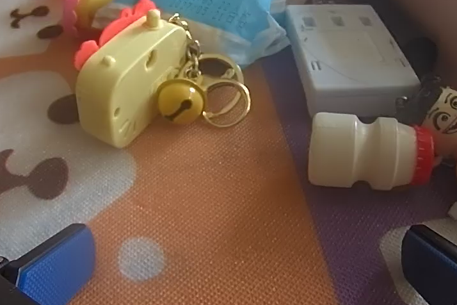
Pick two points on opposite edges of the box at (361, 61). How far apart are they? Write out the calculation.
Physical size ≈ 5.0 cm
Edge pixels: (296, 61), (407, 61)
Size in pixels = 407 - 296 = 111 px
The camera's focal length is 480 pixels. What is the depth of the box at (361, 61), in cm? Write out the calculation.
Distance from the camera = focal length * physical size / size in pixels = 480 * 5.0 / 111 = 21.6 cm
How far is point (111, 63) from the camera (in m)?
0.167
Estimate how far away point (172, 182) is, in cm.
17.5
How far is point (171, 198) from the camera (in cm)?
16.9
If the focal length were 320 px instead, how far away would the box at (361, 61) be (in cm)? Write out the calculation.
Distance from the camera = focal length * physical size / size in pixels = 320 * 5.0 / 111 = 14.4 cm
